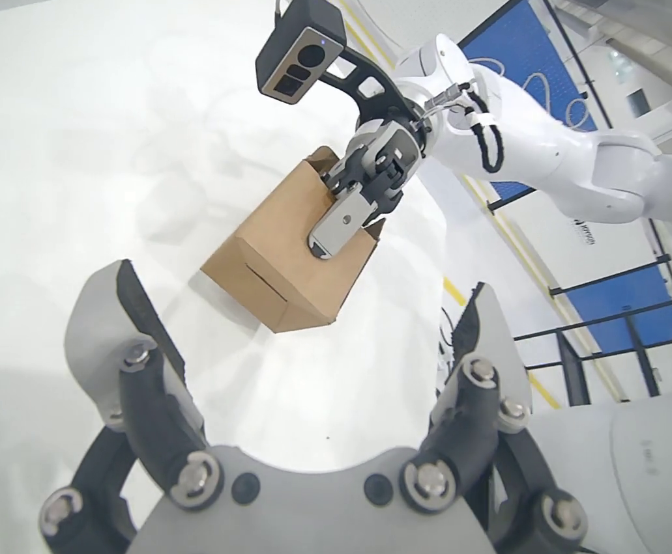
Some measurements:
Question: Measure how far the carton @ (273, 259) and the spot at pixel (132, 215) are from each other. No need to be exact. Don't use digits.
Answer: one hundred twenty-seven millimetres

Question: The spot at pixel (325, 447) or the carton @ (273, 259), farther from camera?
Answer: the spot at pixel (325, 447)

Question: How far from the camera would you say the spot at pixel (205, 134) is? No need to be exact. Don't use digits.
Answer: two hundred ninety-five millimetres

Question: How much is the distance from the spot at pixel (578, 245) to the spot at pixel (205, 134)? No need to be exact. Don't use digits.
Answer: three thousand eight hundred four millimetres

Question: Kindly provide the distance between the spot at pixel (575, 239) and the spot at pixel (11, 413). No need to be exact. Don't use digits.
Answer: three thousand nine hundred twenty-five millimetres

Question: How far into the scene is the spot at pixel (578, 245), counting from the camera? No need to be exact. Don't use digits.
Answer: three thousand one hundred thirty-three millimetres

